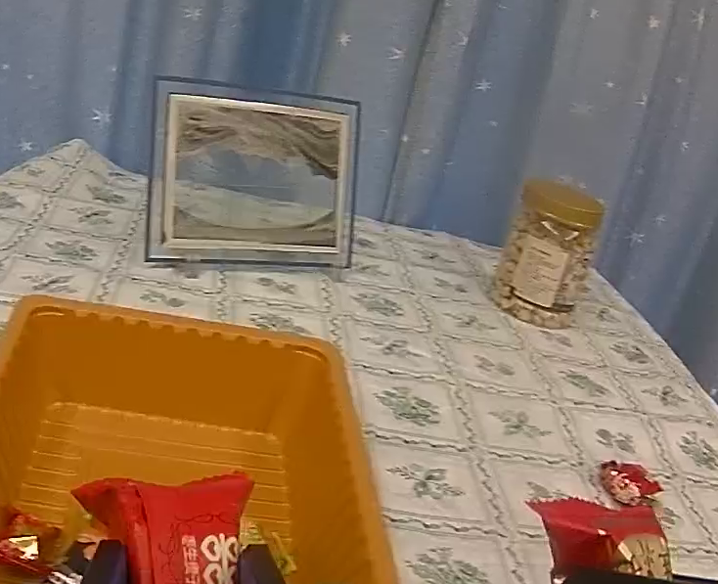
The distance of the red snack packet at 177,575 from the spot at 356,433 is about 27.7 cm.
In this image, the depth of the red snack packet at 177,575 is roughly 13.4 cm.
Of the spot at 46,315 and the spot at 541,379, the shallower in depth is the spot at 46,315.
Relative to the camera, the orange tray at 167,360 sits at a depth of 46.2 cm.
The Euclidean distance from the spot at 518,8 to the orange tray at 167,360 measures 75.8 cm.
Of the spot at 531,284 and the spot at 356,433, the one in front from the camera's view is the spot at 356,433.
